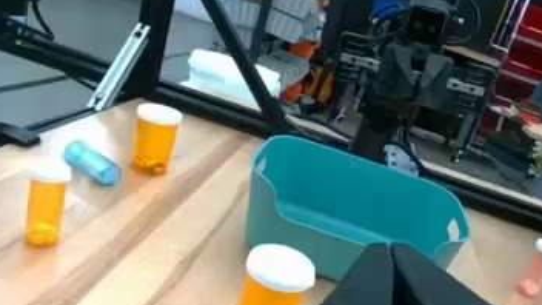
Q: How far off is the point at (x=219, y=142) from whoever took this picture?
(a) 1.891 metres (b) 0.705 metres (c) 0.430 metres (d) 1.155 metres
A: (b) 0.705 metres
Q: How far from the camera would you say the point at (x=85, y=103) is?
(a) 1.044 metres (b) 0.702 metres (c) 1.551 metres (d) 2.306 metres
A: (b) 0.702 metres
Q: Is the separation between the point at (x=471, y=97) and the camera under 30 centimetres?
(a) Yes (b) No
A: (b) No
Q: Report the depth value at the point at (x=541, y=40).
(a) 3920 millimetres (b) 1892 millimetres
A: (a) 3920 millimetres
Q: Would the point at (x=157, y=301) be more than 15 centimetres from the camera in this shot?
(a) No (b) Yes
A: (b) Yes
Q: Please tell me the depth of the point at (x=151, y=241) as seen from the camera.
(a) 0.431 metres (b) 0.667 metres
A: (a) 0.431 metres
